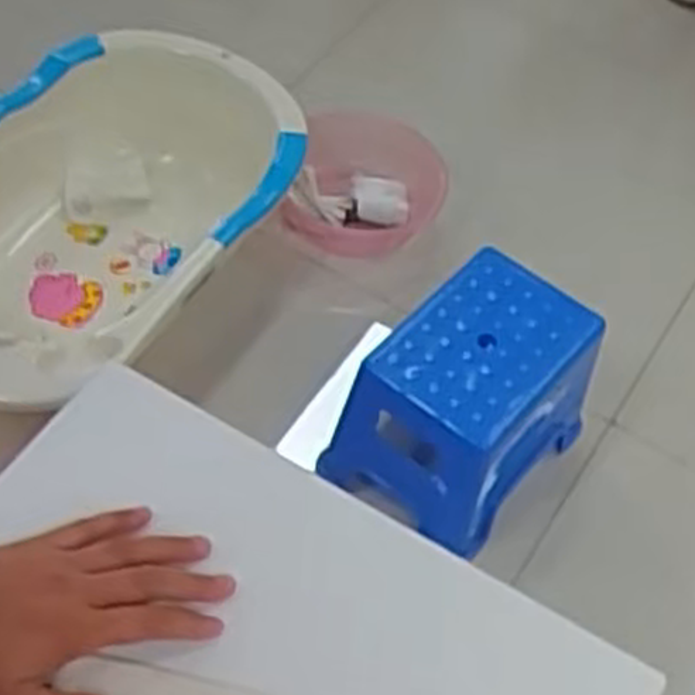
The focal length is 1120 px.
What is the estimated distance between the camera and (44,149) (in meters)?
1.772

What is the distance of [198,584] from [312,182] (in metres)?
1.239

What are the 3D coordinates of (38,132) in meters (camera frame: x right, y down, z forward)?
(-0.495, -0.346, 1.774)

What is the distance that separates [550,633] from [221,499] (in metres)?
0.216

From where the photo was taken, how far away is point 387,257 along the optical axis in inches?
70.19

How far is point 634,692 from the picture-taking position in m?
0.621

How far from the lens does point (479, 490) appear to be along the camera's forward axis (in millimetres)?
1357

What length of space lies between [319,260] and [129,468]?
1090mm

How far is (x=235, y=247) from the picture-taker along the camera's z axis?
160.2cm

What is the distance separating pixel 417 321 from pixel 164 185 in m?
0.563

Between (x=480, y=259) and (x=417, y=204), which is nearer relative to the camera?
(x=480, y=259)

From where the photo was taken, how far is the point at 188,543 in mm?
642

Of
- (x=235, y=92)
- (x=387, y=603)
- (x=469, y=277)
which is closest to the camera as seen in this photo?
(x=387, y=603)

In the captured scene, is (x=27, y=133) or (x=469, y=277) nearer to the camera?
(x=469, y=277)

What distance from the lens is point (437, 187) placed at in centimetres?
181.4

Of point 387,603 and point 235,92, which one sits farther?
point 235,92

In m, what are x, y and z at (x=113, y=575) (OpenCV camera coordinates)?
(-0.129, 0.126, 0.605)

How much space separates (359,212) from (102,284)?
433mm

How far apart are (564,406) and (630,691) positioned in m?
0.938

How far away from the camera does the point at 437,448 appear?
1.371 meters

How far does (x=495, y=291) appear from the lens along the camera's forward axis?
1.477m

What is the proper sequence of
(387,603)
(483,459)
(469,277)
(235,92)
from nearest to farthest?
(387,603) < (483,459) < (469,277) < (235,92)

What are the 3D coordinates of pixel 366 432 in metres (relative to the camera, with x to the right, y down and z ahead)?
(0.024, 0.108, 1.413)
